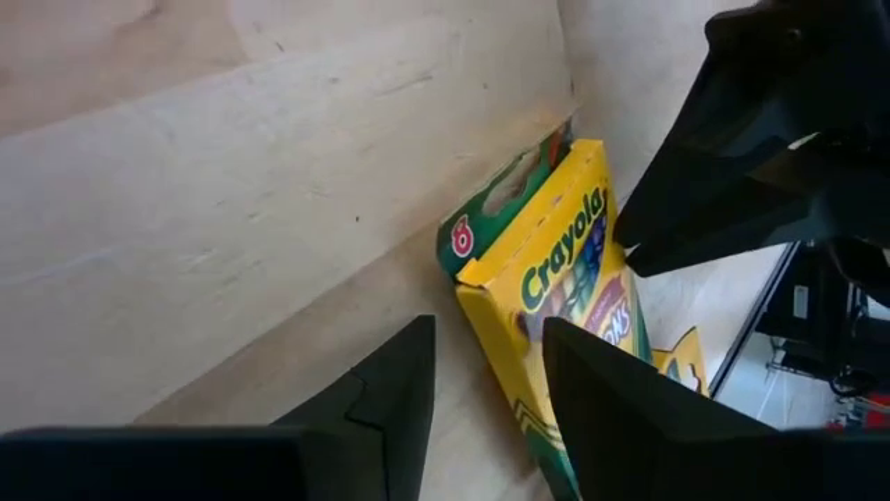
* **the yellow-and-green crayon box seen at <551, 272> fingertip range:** 2.5 cm
